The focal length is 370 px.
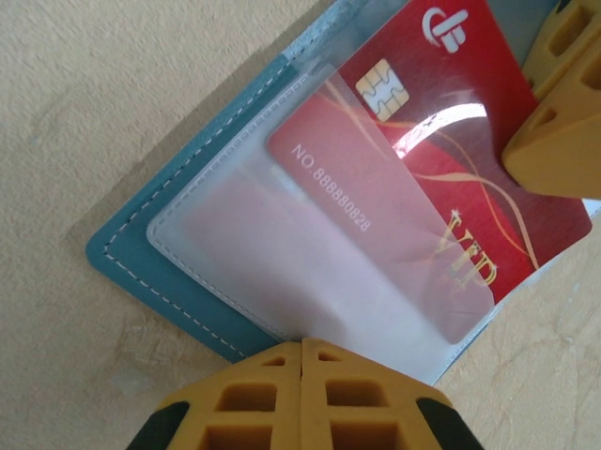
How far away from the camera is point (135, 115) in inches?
2.91

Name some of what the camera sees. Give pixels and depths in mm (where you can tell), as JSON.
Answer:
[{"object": "red credit card", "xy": [441, 187], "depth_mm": 91}, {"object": "table", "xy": [95, 94], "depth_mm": 71}, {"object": "card holder", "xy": [142, 247], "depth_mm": 77}, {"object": "clear sleeve", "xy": [283, 272]}]

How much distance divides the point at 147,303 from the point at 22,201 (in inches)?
1.26

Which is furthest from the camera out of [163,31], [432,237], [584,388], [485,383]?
[584,388]

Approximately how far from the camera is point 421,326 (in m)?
0.103

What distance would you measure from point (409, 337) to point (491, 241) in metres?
0.035

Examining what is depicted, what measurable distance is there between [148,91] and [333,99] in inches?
1.49

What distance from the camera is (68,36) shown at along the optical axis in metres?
0.067

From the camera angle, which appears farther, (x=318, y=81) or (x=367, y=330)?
(x=367, y=330)

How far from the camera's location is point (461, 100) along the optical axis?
0.272 ft

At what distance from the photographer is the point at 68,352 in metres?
0.080

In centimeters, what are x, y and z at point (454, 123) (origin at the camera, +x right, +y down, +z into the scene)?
(3.7, -2.3, 8.5)

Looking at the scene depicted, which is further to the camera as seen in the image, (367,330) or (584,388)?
(584,388)

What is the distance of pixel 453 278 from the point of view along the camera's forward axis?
0.101 meters

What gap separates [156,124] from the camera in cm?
7.6

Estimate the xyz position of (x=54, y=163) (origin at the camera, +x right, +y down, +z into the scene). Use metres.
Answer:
(-0.047, -0.012, 0.071)

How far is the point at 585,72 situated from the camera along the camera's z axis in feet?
0.252

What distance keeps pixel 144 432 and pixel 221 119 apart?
0.058m
